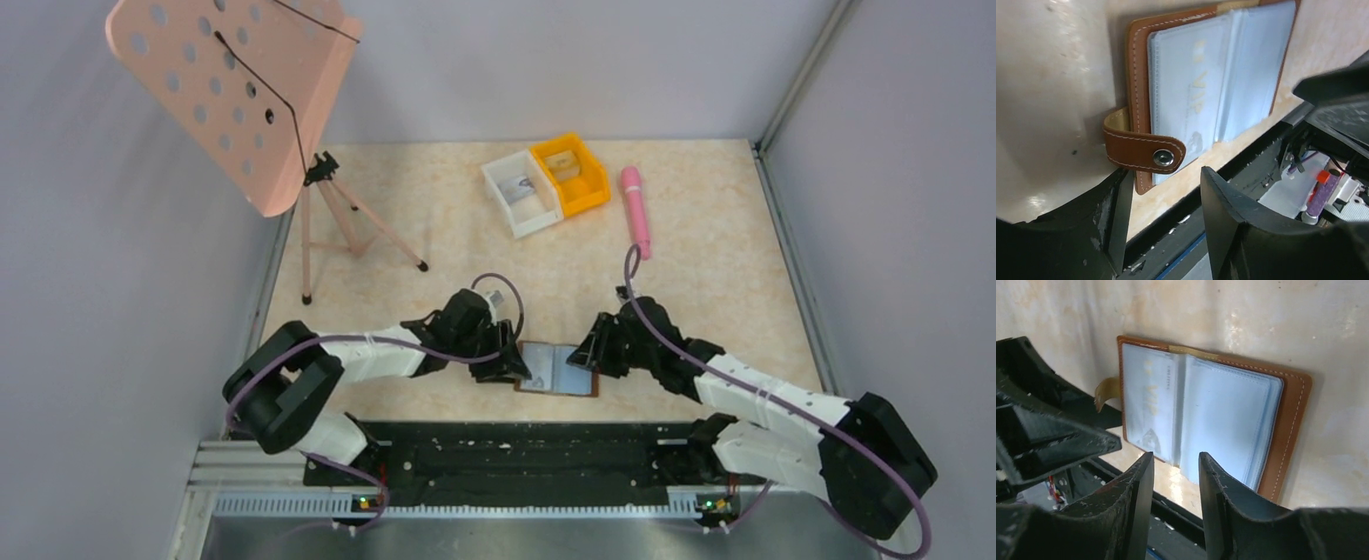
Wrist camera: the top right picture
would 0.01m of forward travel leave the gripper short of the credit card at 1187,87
yes
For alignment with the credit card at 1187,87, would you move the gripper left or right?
right
